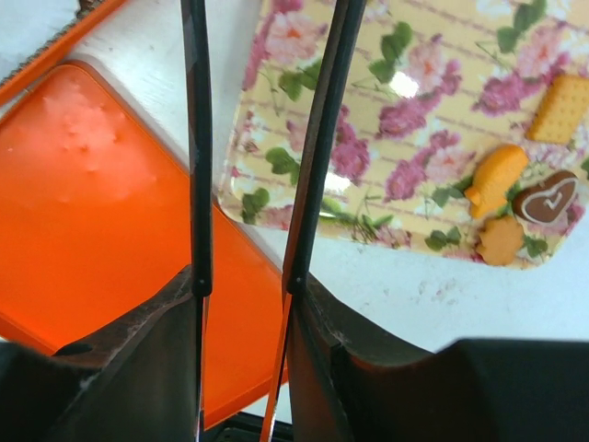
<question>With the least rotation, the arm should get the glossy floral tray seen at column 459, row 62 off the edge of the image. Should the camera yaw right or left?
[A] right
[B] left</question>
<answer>B</answer>
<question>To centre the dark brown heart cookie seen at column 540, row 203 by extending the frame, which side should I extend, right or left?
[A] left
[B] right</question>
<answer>B</answer>
